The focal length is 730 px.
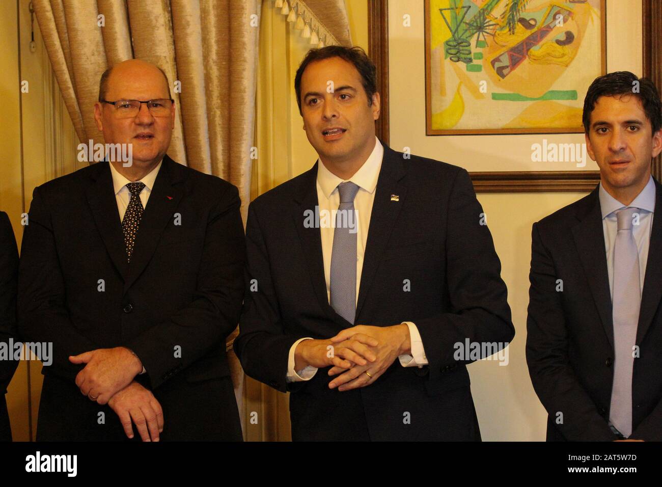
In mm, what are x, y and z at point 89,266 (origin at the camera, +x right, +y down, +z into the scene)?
(-886, 83, 2693)

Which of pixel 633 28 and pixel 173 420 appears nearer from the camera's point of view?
pixel 173 420

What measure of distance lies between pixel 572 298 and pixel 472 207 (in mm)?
465

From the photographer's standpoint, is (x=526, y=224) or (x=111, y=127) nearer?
(x=111, y=127)

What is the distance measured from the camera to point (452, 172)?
8.41ft

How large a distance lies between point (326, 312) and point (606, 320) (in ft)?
3.07

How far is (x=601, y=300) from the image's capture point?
8.12ft

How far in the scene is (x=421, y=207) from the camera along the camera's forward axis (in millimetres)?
2529

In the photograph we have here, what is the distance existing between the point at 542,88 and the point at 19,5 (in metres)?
2.58

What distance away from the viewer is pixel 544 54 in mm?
3391

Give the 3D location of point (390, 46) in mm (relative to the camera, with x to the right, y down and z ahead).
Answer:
(280, -930, 3457)

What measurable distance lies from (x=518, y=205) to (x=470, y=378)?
2.81 feet

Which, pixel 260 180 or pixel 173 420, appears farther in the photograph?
pixel 260 180

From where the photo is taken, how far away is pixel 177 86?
3494 mm

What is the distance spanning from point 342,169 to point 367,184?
107mm

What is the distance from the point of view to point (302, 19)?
3.51 m

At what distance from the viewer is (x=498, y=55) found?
11.2ft

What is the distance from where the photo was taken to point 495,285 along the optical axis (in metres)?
2.45

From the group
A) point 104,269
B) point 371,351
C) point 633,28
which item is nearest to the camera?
point 371,351

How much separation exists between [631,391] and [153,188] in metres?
1.85

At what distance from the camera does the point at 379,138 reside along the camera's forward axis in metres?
3.51

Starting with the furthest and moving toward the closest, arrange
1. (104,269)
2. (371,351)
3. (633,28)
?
(633,28) > (104,269) > (371,351)

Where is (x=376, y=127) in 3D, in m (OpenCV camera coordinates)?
(0.22, -0.55, 3.47)
